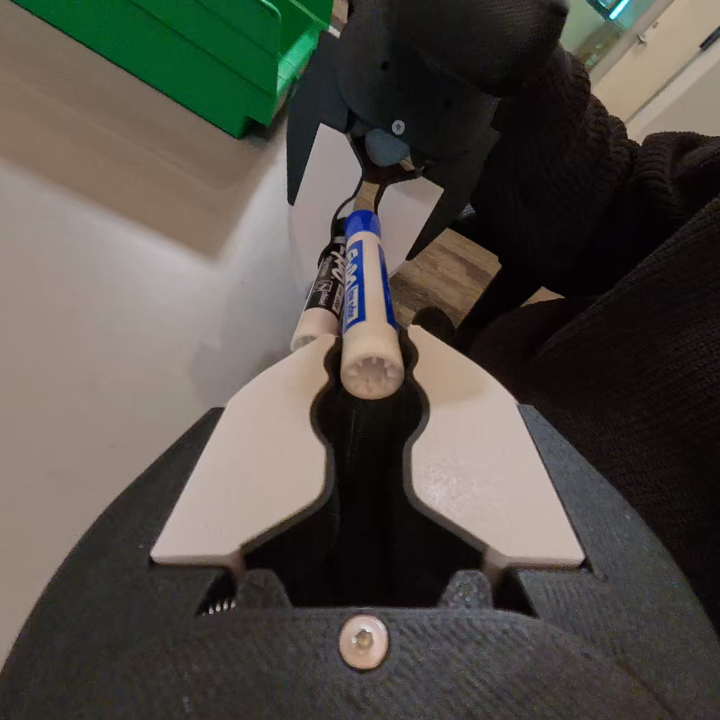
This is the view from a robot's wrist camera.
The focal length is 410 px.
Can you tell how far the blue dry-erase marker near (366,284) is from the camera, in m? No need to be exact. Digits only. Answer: 0.14
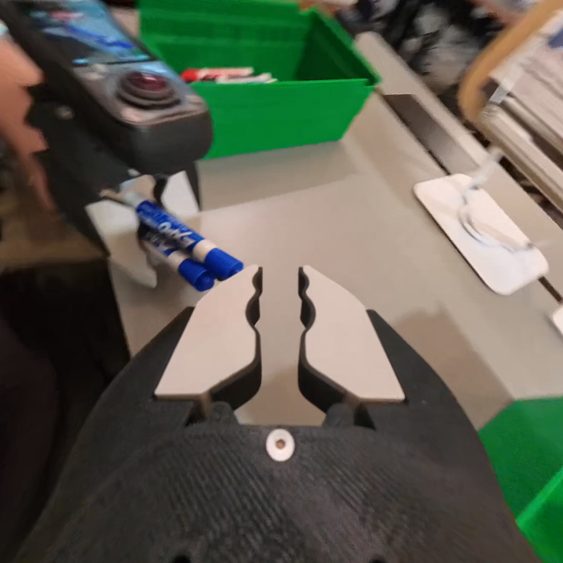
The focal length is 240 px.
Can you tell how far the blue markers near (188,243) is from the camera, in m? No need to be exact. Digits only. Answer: 0.17
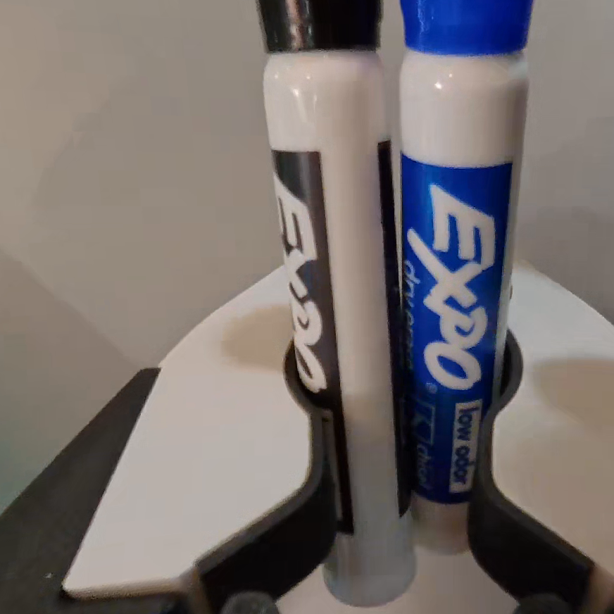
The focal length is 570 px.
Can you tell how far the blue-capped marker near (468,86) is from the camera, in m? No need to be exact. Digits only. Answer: 0.06
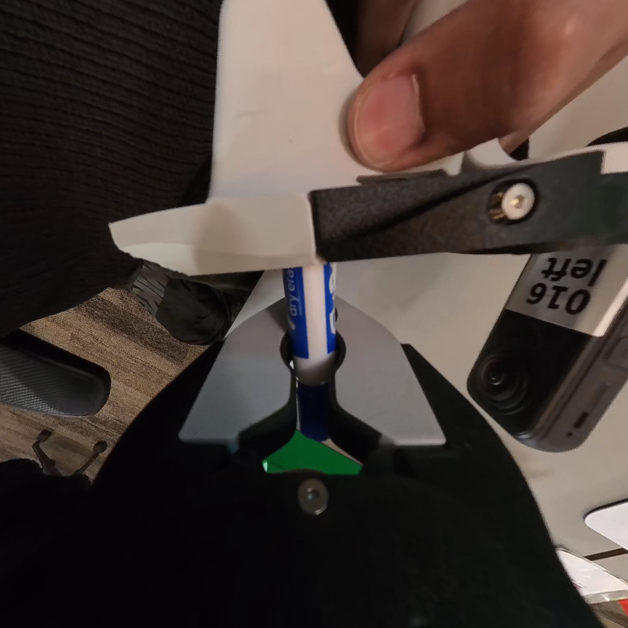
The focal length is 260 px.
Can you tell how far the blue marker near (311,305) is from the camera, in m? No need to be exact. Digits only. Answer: 0.09
